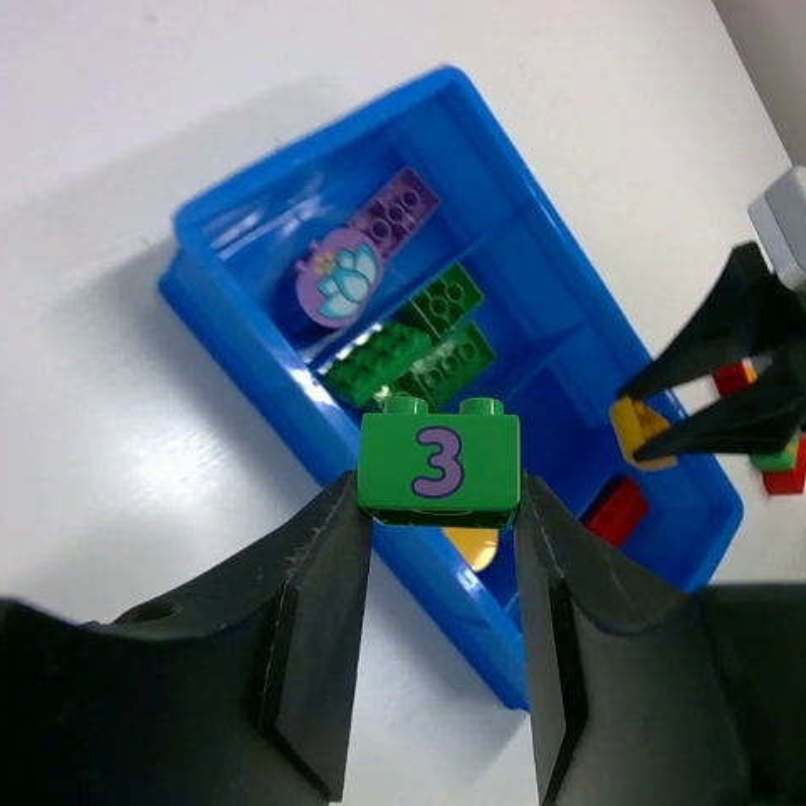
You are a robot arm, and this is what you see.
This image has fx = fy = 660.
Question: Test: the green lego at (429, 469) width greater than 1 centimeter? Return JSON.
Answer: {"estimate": true}

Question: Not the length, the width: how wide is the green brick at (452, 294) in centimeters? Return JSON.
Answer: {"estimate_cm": 3.0}

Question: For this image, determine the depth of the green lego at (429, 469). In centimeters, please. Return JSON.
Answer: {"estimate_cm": 13.0}

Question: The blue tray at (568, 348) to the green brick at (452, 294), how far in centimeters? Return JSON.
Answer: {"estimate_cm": 9.0}

